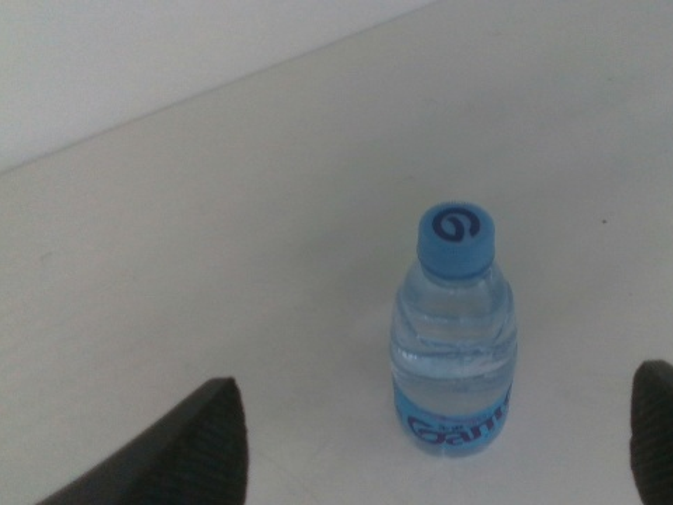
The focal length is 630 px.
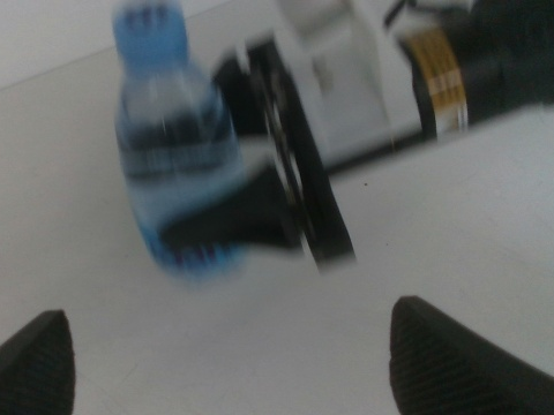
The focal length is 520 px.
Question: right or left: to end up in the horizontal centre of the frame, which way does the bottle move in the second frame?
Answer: Right

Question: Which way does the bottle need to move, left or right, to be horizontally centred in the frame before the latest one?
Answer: Left

